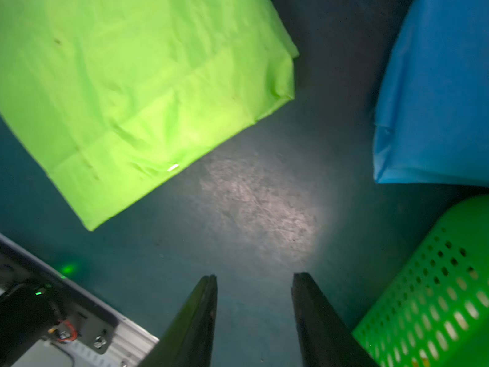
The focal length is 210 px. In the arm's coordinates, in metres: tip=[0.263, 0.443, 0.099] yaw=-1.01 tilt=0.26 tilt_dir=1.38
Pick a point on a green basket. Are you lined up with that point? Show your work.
Green basket: pixel (458, 312)
Going straight down, the gripper lands at: (274, 210)
Offset right in the image ≈ 0.099 m
Offset up in the image ≈ -0.015 m
Image right, in the arm's axes = (cos(yaw), sin(yaw)) = (cos(-1.01), sin(-1.01)) = (0.532, -0.847)
Image up, in the arm's axes = (-sin(yaw), cos(yaw)) = (0.847, 0.532)
Move = offset right * image right + offset up * image up = 0.099 * (0.532, -0.847) + (-0.015) * (0.847, 0.532) = (0.040, -0.092) m
Target = tip + move = (0.263, 0.443) + (0.040, -0.092) = (0.303, 0.351) m
Length of the move = sqrt(0.040^2 + (-0.092)^2) = 0.100 m
Lined up (within 0.02 m)? 0.100 >= 0.02, so no
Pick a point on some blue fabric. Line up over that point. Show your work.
Blue fabric: pixel (460, 110)
Going straight down, the gripper lands at: (274, 210)
Offset right in the image ≈ 0.101 m
Offset up in the image ≈ 0.077 m
Image right, in the arm's axes = (cos(yaw), sin(yaw)) = (cos(-1.01), sin(-1.01)) = (0.532, -0.847)
Image up, in the arm's axes = (-sin(yaw), cos(yaw)) = (0.847, 0.532)
Move = offset right * image right + offset up * image up = 0.101 * (0.532, -0.847) + 0.077 * (0.847, 0.532) = (0.119, -0.045) m
Target = tip + move = (0.263, 0.443) + (0.119, -0.045) = (0.382, 0.398) m
Length of the move = sqrt(0.119^2 + (-0.045)^2) = 0.127 m
Lined up to begin with (within 0.02 m)? 0.127 >= 0.02, so no
